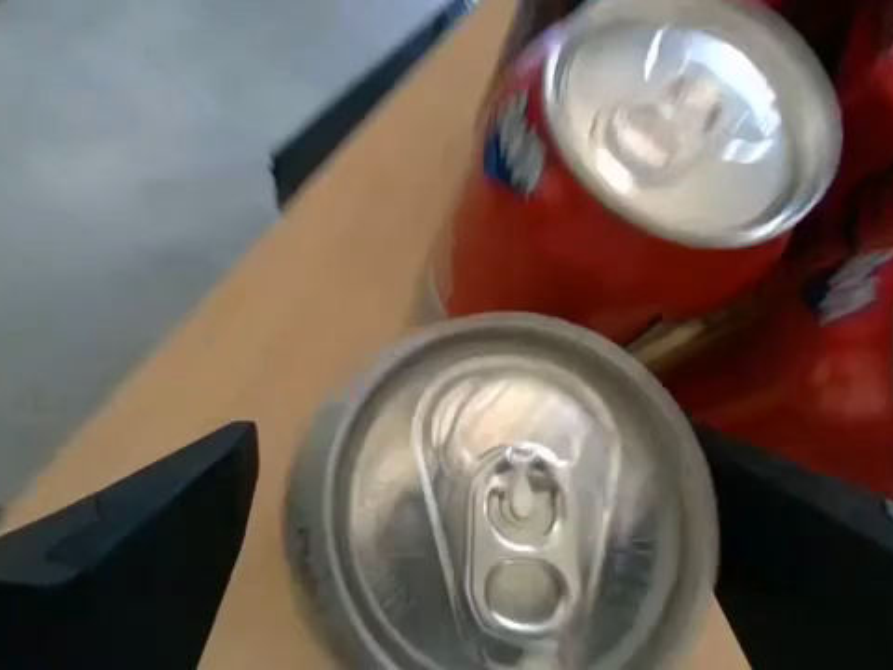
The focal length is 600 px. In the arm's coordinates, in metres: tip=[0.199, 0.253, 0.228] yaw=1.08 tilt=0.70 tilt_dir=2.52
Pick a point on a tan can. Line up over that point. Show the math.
Tan can: at (503, 499)
Spot straight below the gripper: (455, 446)
Error right in the image ≈ 0.000 m
Error up in the image ≈ -0.011 m
Image right, in the arm's axes = (cos(yaw), sin(yaw)) = (cos(1.08), sin(1.08)) = (0.471, 0.882)
Image up, in the arm's axes = (-sin(yaw), cos(yaw)) = (-0.882, 0.471)
Move = error right * image right + error up * image up = 0.000 * (0.471, 0.882) + (-0.011) * (-0.882, 0.471) = (0.010, -0.005) m
Goal = tip + move = (0.199, 0.253) + (0.010, -0.005) = (0.209, 0.248) m
Length of the move = sqrt(0.010^2 + (-0.005)^2) = 0.011 m
Lined up before the move (within 0.02 m)? 0.011 < 0.02, so yes
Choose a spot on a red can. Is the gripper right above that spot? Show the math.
Red can: at (646, 177)
Spot straight below the gripper: (455, 446)
Error right in the image ≈ 0.028 m
Error up in the image ≈ 0.040 m
Image right, in the arm's axes = (cos(yaw), sin(yaw)) = (cos(1.08), sin(1.08)) = (0.471, 0.882)
Image up, in the arm's axes = (-sin(yaw), cos(yaw)) = (-0.882, 0.471)
Move = error right * image right + error up * image up = 0.028 * (0.471, 0.882) + 0.040 * (-0.882, 0.471) = (-0.022, 0.044) m
Goal = tip + move = (0.199, 0.253) + (-0.022, 0.044) = (0.177, 0.297) m
Length of the move = sqrt((-0.022)^2 + 0.044^2) = 0.049 m
Lined up (within 0.02 m)? 0.049 >= 0.02, so no
